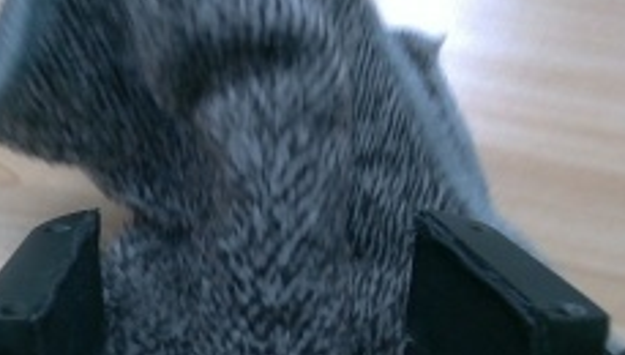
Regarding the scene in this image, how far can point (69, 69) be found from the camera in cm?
9.1

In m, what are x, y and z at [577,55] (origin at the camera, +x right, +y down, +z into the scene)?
(0.081, -0.037, 0.204)

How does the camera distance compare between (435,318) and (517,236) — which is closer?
(435,318)

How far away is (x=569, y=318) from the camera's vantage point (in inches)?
2.77

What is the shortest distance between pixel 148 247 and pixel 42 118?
2.8cm

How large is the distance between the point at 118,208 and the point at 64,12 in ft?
0.224

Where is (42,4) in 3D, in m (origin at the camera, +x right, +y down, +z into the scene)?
(-0.041, -0.027, 0.087)

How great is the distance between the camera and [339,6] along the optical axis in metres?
0.098

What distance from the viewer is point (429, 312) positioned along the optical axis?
0.301 feet

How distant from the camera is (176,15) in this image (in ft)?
0.278

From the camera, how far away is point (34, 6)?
0.286ft

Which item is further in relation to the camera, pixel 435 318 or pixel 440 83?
pixel 440 83

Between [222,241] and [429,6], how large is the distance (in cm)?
15.8

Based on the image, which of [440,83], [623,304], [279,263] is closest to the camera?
[279,263]

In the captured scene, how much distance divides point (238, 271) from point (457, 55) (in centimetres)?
14.4

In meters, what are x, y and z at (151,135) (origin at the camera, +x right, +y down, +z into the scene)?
(-0.027, -0.007, 0.097)

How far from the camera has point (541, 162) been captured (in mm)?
176

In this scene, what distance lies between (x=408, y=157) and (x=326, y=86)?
3.4 cm

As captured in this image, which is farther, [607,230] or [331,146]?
[607,230]

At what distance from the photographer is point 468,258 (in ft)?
0.279

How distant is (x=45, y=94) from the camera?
3.60 inches

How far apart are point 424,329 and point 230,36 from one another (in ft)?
0.171

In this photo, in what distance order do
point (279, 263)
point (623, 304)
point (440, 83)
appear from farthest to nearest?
point (440, 83) → point (623, 304) → point (279, 263)
